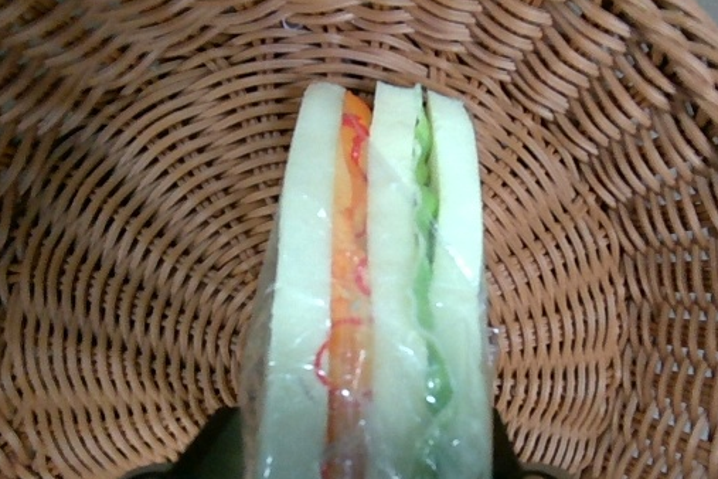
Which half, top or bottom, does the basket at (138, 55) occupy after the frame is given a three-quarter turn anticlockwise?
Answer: top
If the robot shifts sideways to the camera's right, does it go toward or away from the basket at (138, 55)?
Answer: away from
